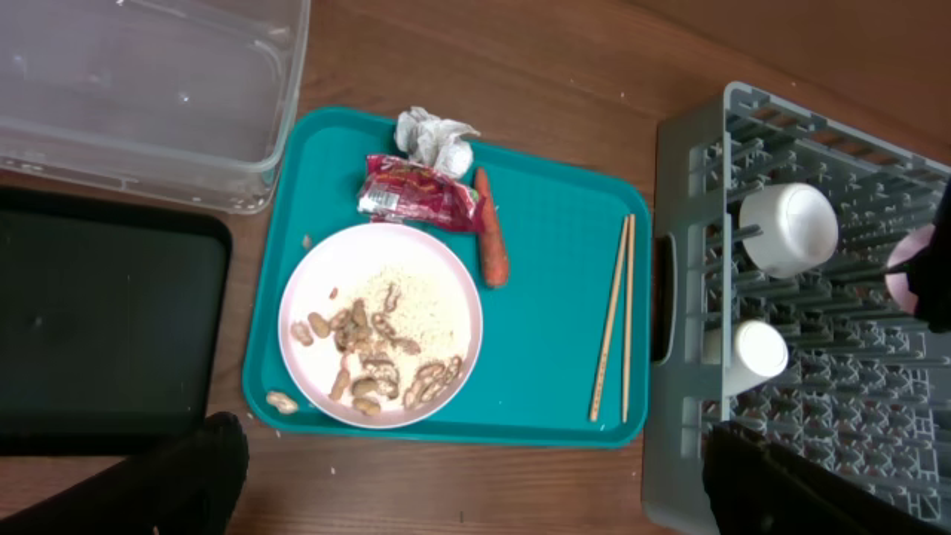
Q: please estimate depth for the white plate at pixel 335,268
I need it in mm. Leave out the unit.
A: 444
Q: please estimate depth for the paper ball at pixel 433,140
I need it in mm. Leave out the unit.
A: 451
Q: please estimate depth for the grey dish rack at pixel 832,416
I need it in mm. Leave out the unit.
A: 630
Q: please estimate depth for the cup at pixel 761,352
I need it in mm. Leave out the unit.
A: 474
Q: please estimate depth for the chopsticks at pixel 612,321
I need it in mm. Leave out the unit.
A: 551
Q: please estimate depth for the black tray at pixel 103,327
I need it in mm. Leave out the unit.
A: 383
